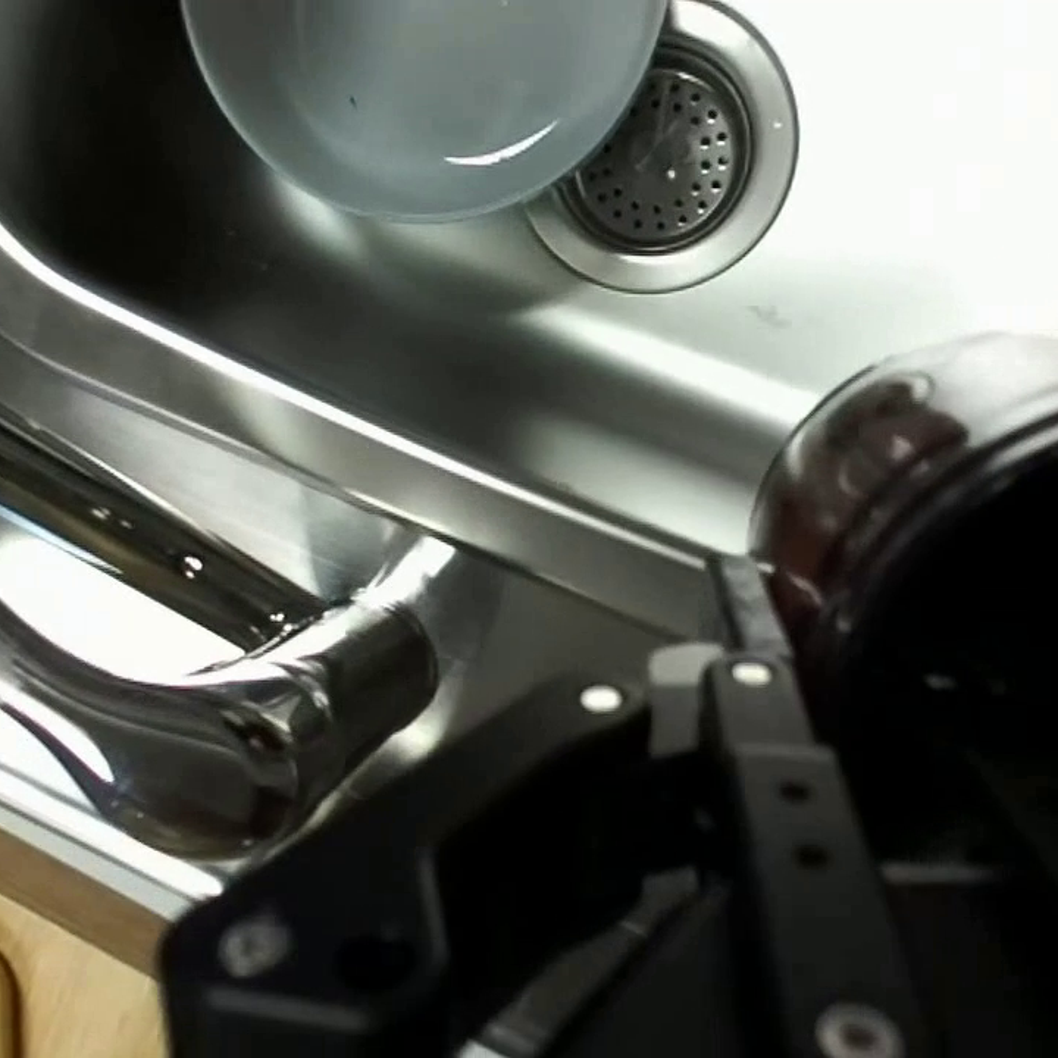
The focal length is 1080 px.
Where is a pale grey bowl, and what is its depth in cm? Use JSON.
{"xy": [426, 109], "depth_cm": 44.8}
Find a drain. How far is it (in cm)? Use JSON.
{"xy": [667, 159], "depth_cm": 43.9}
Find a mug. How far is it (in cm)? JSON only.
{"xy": [983, 397], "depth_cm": 14.7}
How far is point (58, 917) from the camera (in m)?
0.394
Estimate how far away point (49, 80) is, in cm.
38.4
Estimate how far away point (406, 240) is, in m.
0.461
